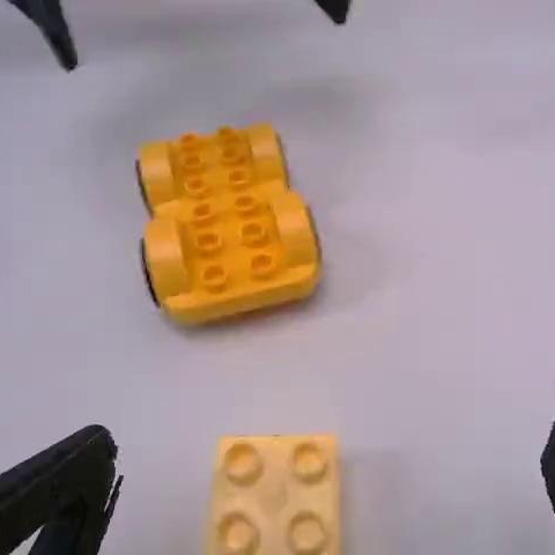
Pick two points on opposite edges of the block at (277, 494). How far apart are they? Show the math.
True span ≈ 3.1 cm
Endpoints: (212, 494), (339, 494)
Span in the image = 339 − 212 = 127 px
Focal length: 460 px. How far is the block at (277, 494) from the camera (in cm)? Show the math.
Depth = focal length × true span ÷ span in the image = 460 × 3.1 ÷ 127 = 11.2 cm
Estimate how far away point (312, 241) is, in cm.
15.6
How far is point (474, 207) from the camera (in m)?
0.205
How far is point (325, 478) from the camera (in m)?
0.113
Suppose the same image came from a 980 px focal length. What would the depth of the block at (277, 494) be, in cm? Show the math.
Depth = focal length × true span ÷ span in the image = 980 × 3.1 ÷ 127 = 23.9 cm
